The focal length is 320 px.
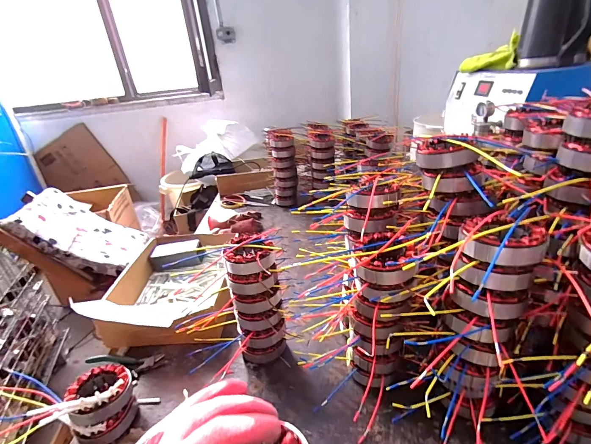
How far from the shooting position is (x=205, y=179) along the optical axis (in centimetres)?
155.1

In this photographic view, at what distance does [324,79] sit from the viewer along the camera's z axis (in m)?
2.04

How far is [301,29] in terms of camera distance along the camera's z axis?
1888 mm

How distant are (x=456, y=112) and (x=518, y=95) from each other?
0.826ft

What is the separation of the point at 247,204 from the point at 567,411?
1.06m

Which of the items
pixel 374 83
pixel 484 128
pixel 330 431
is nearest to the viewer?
pixel 330 431

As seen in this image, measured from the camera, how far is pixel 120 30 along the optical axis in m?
1.83

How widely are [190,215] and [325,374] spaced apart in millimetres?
1041

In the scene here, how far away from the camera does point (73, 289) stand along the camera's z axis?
4.305 feet

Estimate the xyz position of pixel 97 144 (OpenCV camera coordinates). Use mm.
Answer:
(-1288, -502, 2052)

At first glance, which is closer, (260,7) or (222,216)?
(222,216)

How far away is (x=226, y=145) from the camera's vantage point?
5.260ft

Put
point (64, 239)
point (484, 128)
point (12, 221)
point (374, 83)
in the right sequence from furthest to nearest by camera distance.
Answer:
point (374, 83) → point (64, 239) → point (12, 221) → point (484, 128)

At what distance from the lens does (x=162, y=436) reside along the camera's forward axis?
0.22 m

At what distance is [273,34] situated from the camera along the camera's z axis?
6.107ft

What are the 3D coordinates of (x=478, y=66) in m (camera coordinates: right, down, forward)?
(0.542, -0.462, 0.938)

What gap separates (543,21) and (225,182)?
1.11 meters

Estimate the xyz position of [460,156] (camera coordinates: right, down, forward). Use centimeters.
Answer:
(23.3, -9.2, 44.6)

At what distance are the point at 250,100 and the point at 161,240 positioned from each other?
56.50 inches

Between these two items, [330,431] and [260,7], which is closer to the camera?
[330,431]

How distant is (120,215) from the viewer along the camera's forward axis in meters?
1.67

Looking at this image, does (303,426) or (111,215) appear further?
(111,215)

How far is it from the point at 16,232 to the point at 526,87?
153.2cm
